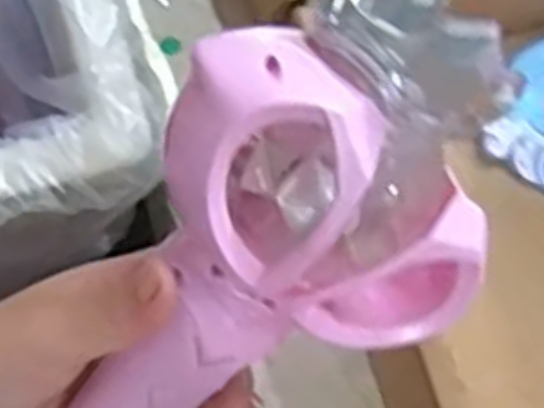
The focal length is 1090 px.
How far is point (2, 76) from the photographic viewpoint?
0.515 meters

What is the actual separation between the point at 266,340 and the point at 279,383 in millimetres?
88

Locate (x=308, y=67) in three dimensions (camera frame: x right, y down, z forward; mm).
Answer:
(10, -39, 324)

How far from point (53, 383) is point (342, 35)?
0.147 metres

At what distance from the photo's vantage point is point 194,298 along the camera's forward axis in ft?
1.160

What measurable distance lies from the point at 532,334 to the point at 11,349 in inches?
8.93

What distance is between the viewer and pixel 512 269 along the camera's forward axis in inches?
18.92

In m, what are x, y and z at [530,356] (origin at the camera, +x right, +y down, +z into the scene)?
(0.106, 0.064, 0.466)

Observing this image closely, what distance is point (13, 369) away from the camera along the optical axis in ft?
1.161

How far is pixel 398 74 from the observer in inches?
12.78

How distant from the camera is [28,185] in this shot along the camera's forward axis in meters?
0.435

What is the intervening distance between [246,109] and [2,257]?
7.36 inches

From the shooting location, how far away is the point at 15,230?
1.474 ft

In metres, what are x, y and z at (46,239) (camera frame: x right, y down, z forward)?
(-0.097, 0.015, 0.464)

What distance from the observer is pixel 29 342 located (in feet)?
1.155

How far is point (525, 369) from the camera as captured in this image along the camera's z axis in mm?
463
